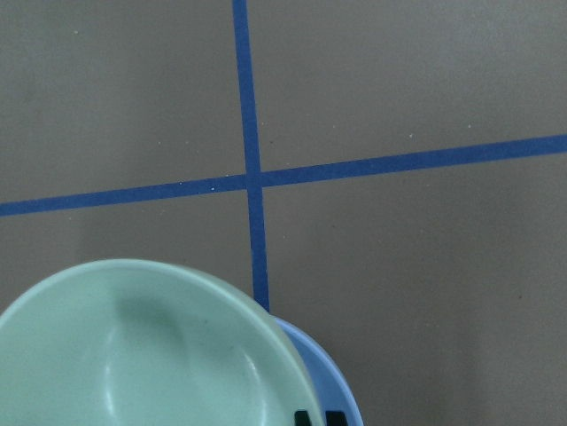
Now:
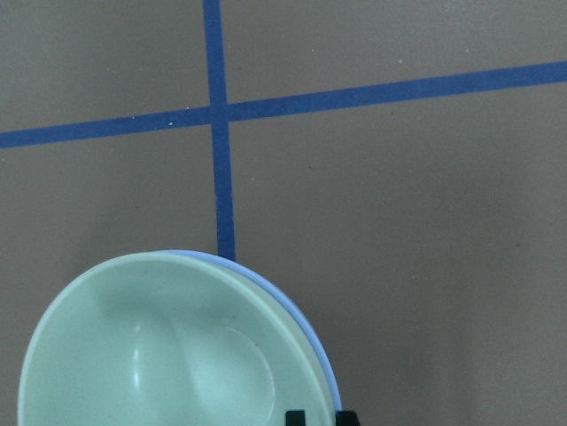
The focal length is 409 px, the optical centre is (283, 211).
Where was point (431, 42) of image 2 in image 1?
[437, 119]
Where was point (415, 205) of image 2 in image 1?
[426, 261]
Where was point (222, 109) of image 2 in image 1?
[257, 177]
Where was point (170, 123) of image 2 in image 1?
[212, 188]
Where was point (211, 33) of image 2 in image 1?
[247, 111]
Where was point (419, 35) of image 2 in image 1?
[426, 113]
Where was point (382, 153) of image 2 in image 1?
[396, 216]
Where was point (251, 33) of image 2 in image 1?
[281, 111]
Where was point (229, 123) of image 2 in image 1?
[263, 189]
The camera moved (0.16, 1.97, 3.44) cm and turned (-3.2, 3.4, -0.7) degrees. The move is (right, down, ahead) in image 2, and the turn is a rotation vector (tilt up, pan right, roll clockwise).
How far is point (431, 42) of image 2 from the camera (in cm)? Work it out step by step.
Same point in image 1: (437, 119)
Lens distortion: small
With the camera's turn undone = (437, 119) rotated by (3.2, -3.4, 0.7) degrees = (413, 99)
Shift in y = 99 - 42 = 57 px
Pixels from centre = 99 - 211 = -112 px
Depth = (focal length * move down - pixels from centre * move ahead) / shift = (409 * 1.97 - (-112) * 3.44) / 57 = (805.73 - (-385.28)) / 57 = 1191.01 / 57 = 20.9 cm
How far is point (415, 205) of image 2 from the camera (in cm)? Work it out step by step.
Same point in image 1: (426, 261)
Lens distortion: small
With the camera's turn undone = (426, 261) rotated by (3.2, -3.4, 0.7) degrees = (398, 239)
Shift in y = 239 - 205 = 34 px
Pixels from centre = 239 - 211 = 28 px
Depth = (focal length * move down - pixels from centre * move ahead) / shift = (409 * 1.97 - 28 * 3.44) / 34 = (805.73 - 96.32) / 34 = 709.41 / 34 = 20.9 cm
